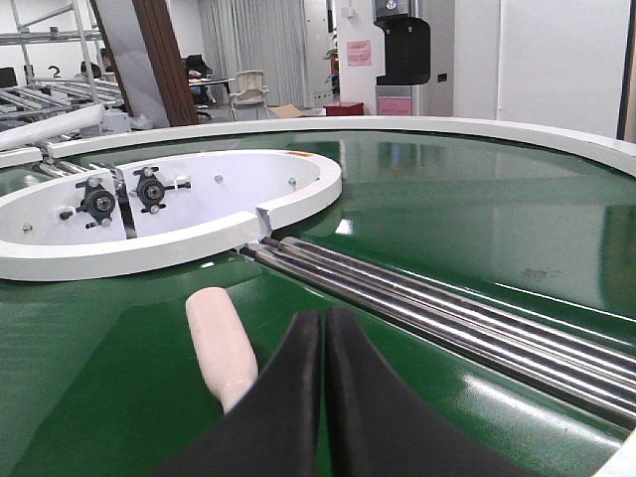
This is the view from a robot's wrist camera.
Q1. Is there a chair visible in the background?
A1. Yes, a chair is visible in the background.

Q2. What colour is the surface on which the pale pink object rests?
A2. Dark green

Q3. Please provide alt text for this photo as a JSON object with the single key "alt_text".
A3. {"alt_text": "A pale pink, elongated object on a green surface beside parallel metal rails and a white curved border, with a curtain in the background."}

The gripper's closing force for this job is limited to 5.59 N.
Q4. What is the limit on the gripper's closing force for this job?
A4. 5.59 N

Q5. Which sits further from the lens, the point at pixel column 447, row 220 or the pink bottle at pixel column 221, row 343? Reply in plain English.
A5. It would be the point at pixel column 447, row 220.

